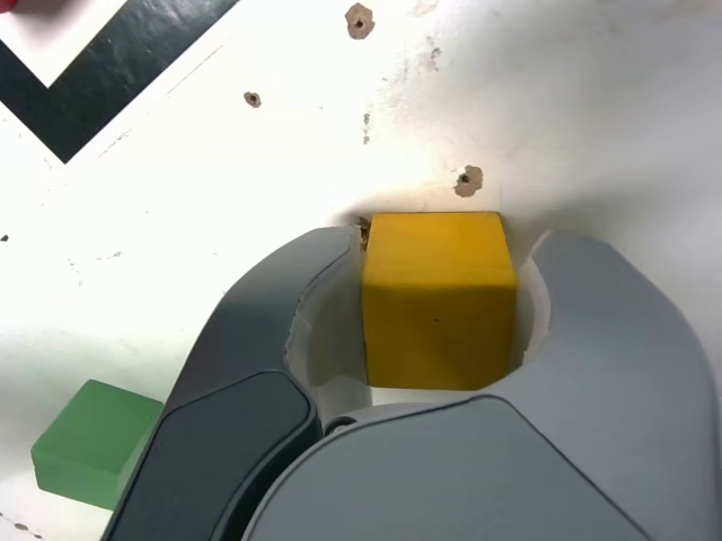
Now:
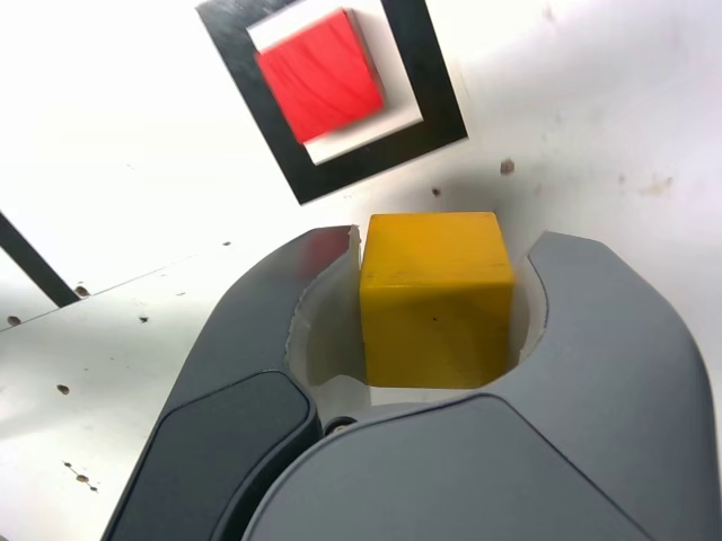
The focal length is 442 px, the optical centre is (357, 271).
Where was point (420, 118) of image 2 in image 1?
out of view
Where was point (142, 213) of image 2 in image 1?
out of view
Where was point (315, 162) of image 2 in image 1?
[47, 83]
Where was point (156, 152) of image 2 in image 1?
out of view
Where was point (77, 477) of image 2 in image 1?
[15, 525]
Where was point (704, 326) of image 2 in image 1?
out of view
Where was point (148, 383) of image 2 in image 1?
[24, 425]
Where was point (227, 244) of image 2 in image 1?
[5, 237]
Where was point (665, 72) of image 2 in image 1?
out of view
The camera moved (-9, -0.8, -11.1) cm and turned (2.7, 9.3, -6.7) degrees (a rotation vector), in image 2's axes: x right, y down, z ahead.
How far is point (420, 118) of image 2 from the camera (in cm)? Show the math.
Match in image 1: out of view, so can't triangulate
Estimated depth ≈ 22.0 cm
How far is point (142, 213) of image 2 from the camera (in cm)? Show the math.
Match in image 1: out of view, so can't triangulate
Estimated depth ≈ 25.7 cm
